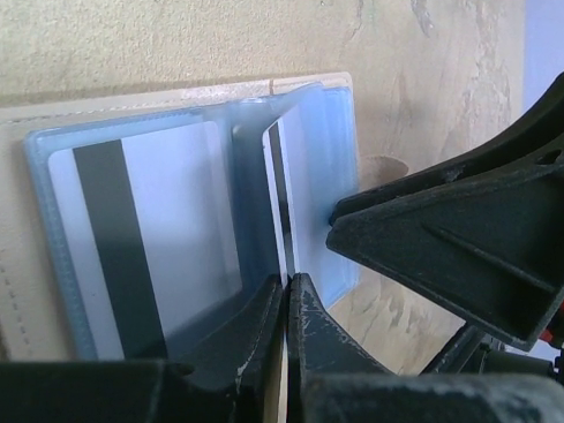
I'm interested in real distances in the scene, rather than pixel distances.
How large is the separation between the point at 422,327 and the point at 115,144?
26.4 centimetres

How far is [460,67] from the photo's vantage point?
13.60 inches

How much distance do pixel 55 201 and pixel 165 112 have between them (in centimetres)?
4.1

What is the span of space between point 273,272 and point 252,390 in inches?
3.67

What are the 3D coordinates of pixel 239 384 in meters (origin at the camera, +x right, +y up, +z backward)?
(-0.006, -0.024, -0.062)

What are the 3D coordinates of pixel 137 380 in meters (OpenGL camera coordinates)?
(-0.010, -0.012, -0.033)

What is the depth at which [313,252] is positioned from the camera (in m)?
0.184

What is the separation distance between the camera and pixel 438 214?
0.520 ft

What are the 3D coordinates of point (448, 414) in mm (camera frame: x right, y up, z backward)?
(12, -14, -30)

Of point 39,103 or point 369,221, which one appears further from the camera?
point 369,221

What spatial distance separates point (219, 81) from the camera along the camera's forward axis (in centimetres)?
14.9

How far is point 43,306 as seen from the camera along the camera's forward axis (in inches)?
4.26

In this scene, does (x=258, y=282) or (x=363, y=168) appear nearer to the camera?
(x=258, y=282)

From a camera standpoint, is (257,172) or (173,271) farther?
(257,172)

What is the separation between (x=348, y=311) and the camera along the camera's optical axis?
227mm

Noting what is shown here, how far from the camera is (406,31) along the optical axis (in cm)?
26.2

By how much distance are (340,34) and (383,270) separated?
111mm

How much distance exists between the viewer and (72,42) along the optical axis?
0.365 ft

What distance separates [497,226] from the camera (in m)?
0.154

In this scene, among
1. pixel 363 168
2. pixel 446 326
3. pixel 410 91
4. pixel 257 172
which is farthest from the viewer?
pixel 446 326

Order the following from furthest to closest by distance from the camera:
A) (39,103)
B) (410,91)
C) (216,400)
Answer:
(410,91) > (39,103) > (216,400)

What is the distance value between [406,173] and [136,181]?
0.193 m
